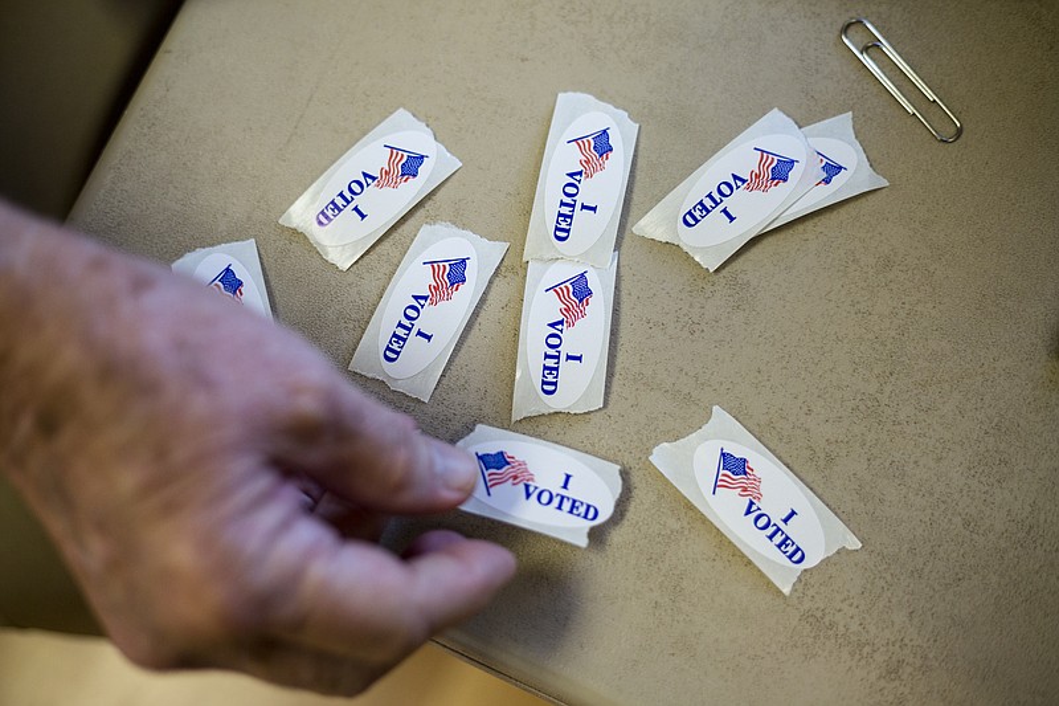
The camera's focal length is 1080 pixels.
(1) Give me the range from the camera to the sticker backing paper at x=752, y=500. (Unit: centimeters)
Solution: 29.8 cm
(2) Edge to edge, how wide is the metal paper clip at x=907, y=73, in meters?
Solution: 0.010 m
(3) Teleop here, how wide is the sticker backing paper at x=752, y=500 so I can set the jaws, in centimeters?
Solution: 2.5 cm
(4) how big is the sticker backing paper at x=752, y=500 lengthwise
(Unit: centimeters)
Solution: 5.1 cm
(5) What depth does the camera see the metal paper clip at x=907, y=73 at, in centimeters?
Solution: 33.1 cm
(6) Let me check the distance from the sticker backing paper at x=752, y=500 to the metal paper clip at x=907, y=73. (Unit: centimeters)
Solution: 14.1 cm
